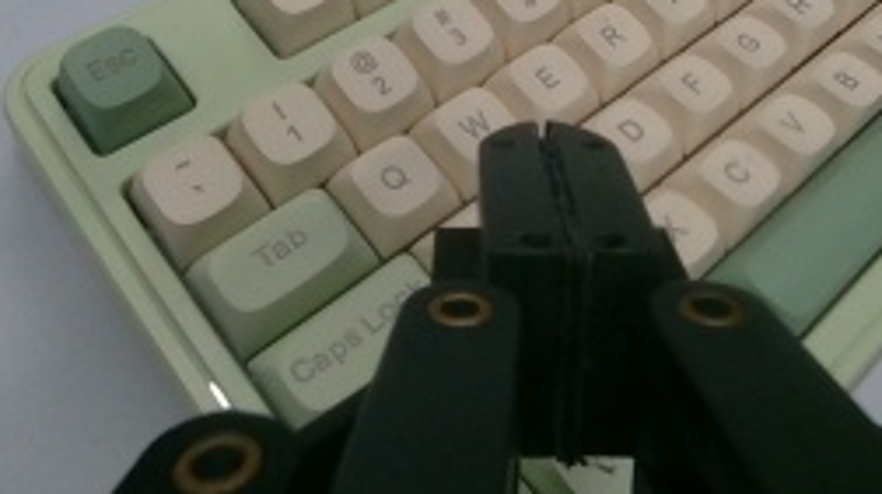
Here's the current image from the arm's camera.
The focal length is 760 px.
The estimated width of the green Esc key near <124, 96> is 2 cm.
The camera is separated from the green Esc key near <124, 96> by 13 cm.
